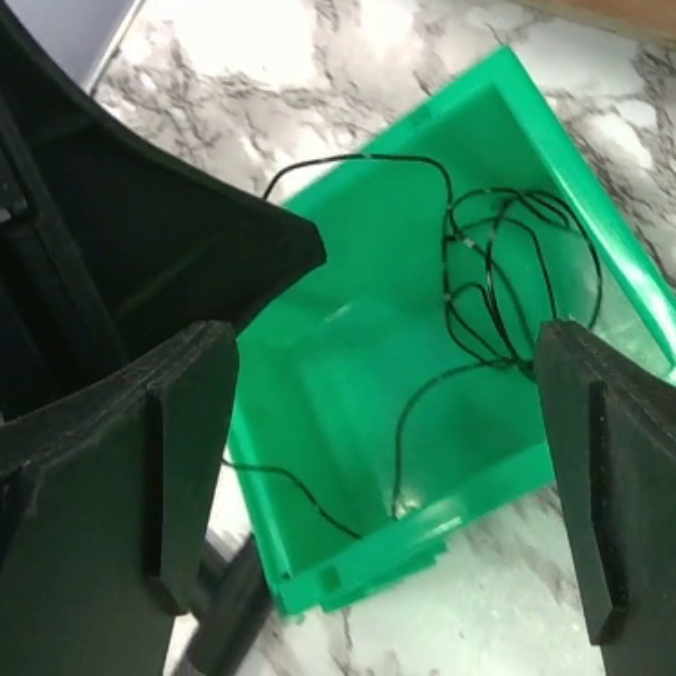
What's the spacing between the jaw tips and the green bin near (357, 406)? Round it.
About 0.16 meters
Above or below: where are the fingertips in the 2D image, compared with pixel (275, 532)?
Above
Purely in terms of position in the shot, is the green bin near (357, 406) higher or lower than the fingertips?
Lower
